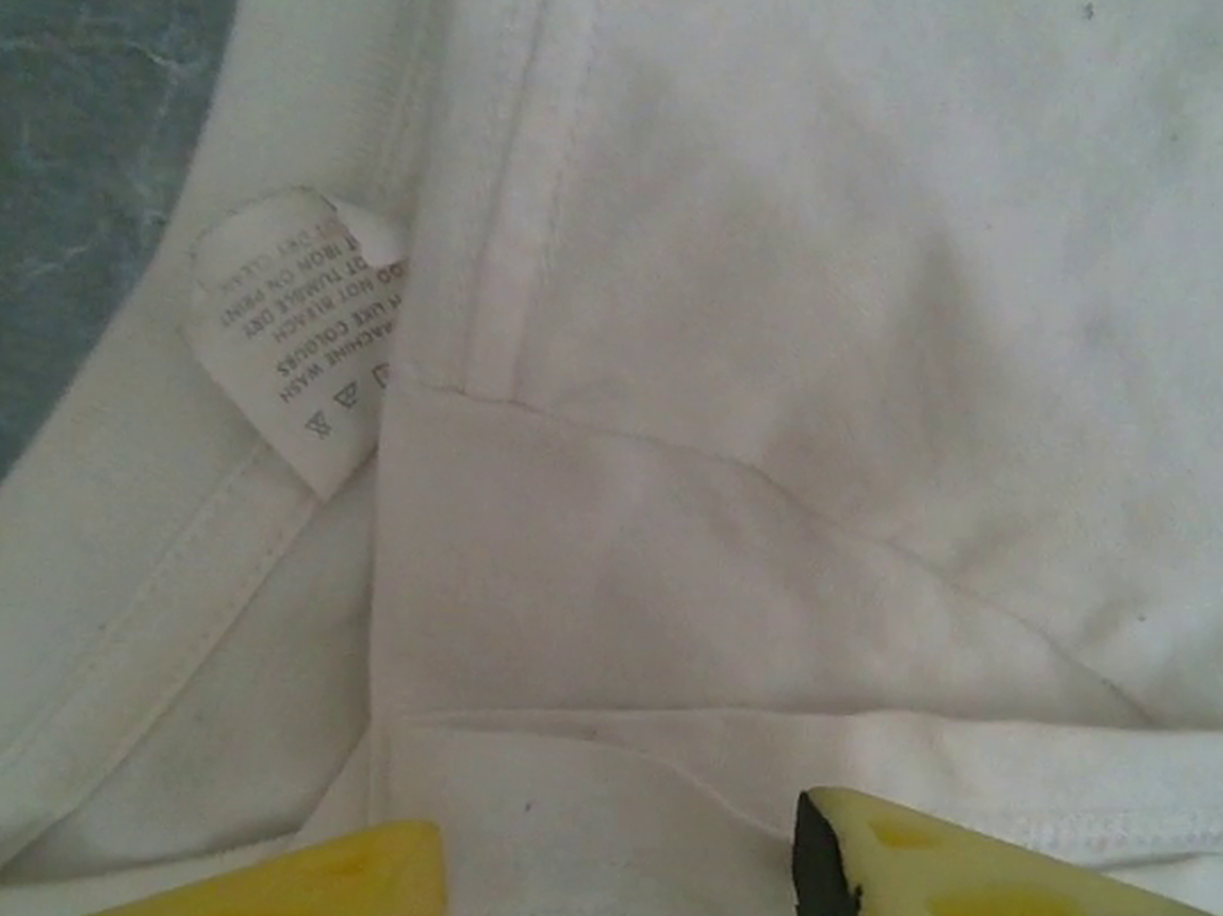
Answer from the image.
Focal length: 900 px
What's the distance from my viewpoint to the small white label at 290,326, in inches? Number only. 3.9
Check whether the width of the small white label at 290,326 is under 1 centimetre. no
